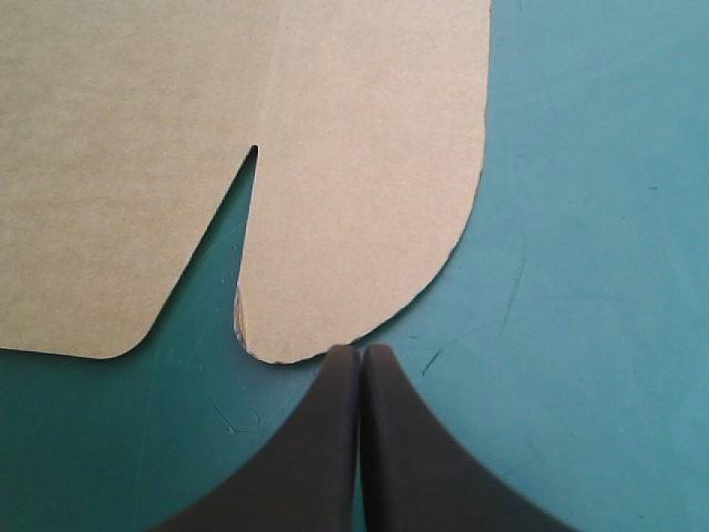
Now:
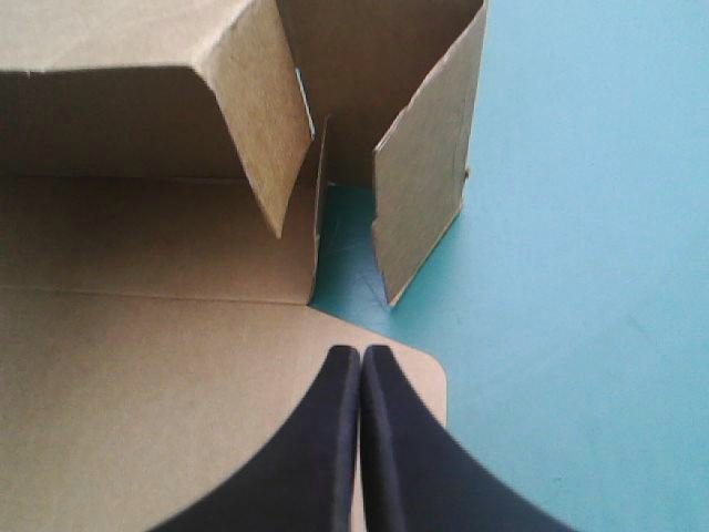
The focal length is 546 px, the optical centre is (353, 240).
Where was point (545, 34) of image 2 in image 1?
out of view
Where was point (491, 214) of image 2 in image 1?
out of view
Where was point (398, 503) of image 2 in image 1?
on the gripper
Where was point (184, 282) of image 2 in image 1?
out of view
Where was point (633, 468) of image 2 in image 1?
out of view
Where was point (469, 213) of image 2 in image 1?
out of view
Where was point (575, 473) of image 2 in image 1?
[680, 187]
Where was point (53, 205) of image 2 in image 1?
out of view
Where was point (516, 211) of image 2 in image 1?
out of view
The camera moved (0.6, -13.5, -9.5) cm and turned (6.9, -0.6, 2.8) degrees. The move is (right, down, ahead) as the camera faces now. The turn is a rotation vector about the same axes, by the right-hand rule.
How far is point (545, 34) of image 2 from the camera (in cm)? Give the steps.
Same point in image 1: out of view, so can't triangulate
Estimated depth ≈ 45.9 cm
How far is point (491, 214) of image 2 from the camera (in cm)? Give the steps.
Same point in image 1: out of view, so can't triangulate
Estimated depth ≈ 39.3 cm
